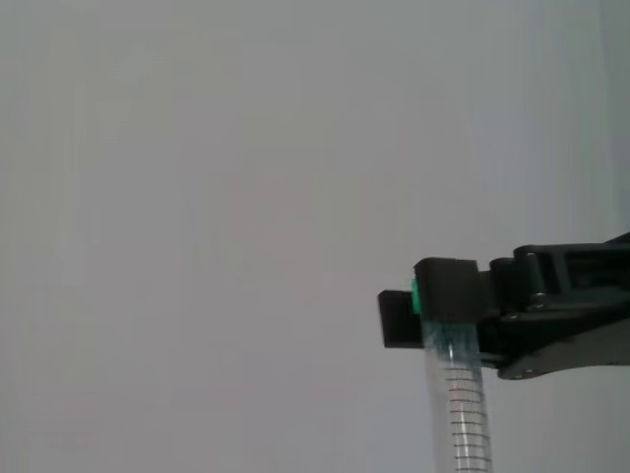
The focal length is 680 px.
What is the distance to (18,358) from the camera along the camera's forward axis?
33.7cm

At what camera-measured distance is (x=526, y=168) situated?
1.852 feet

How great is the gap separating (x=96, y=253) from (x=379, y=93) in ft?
0.773

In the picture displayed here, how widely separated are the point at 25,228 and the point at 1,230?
0.036 feet

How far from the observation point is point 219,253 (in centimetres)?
40.1

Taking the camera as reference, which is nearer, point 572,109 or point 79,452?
point 79,452

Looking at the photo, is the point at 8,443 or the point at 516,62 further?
the point at 516,62

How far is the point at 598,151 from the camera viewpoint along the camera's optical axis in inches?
24.73

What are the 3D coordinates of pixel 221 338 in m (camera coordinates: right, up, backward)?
(-0.054, -0.059, -0.393)

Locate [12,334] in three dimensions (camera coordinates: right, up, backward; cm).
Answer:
(-15.0, -4.9, -33.7)

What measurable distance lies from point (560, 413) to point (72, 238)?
0.401m

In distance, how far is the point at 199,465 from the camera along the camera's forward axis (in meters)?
0.373

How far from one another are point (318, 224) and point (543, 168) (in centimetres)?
24.1

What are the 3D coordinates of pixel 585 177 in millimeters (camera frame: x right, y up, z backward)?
(241, 53, -612)

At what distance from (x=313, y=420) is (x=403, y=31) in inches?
11.54

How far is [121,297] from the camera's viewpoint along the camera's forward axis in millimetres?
367

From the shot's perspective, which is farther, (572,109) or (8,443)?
(572,109)

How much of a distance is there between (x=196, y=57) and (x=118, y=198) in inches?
4.10

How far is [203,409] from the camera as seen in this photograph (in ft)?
1.247

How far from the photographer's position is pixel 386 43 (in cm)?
50.2

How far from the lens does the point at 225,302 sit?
398mm
